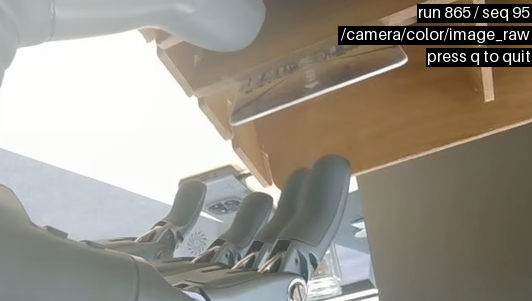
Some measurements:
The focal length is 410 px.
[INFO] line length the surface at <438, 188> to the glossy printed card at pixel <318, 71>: 8.4 inches
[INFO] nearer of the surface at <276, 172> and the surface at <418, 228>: the surface at <276, 172>
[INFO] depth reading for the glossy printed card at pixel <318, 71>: 5.0 inches
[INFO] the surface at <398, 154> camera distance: 6.7 inches
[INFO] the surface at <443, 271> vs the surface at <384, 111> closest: the surface at <384, 111>
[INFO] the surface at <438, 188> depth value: 11.8 inches
